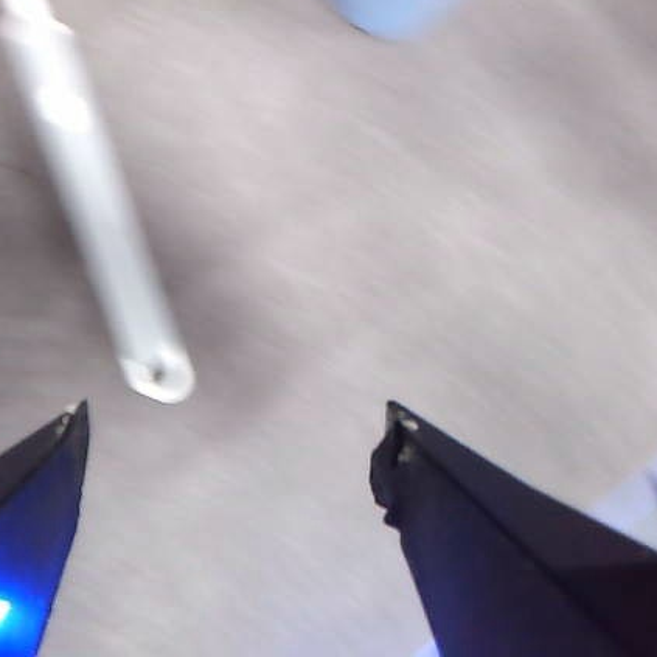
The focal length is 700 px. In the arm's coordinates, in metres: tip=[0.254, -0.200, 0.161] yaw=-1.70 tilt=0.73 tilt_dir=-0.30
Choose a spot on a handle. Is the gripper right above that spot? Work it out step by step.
Handle: at (53, 78)
Where the gripper would land: (178, 505)
Gap right in the picture ≈ -0.056 m
Gap up in the picture ≈ 0.162 m
Picture right, in the arm's axes = (cos(yaw), sin(yaw)) = (cos(-1.70), sin(-1.70)) = (-0.129, -0.992)
Picture up, in the arm's axes = (-sin(yaw), cos(yaw)) = (0.992, -0.129)
Move = gap right × picture right + gap up × picture up = -0.056 × (-0.129, -0.992) + 0.162 × (0.992, -0.129) = (0.168, 0.035) m
New position = tip + move = (0.254, -0.200) + (0.168, 0.035) = (0.422, -0.165) m
Length of the move = √(0.168² + 0.035²) = 0.172 m
Lined up (within 0.02 m)? 0.172 ≥ 0.02, so no
